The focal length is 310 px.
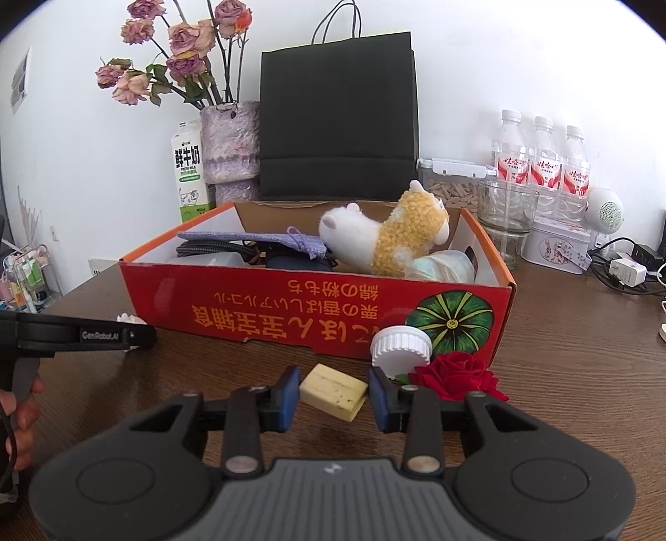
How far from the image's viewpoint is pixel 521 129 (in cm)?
38.1

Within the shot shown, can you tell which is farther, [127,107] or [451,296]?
[127,107]

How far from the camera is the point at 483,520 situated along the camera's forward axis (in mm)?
38

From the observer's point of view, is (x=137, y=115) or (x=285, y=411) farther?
(x=137, y=115)

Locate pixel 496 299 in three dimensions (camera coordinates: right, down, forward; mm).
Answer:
(101, -1, 175)

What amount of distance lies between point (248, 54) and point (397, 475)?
0.702 m

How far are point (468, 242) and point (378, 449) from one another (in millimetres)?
241

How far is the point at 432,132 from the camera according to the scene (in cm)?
46.3

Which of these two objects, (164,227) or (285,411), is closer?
(285,411)

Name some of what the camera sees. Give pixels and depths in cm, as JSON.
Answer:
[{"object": "yellow eraser-like block", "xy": [333, 390], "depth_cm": 13.7}, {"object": "box", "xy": [291, 316], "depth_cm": 21.7}, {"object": "black paper bag", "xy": [337, 117], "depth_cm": 40.4}, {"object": "red fabric rose", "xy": [456, 374], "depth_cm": 16.3}, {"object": "white bottle cap", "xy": [400, 348], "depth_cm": 18.5}]

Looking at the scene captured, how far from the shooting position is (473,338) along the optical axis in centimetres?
19.2

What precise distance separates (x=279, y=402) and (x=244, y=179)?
1.639ft

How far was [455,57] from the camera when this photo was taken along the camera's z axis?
1.239 ft

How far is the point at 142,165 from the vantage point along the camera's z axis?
684 mm

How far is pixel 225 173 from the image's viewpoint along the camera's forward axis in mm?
487

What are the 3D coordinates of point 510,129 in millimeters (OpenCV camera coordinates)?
(283, -275, 382)

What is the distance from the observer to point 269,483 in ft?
0.163

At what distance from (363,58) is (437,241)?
0.308m
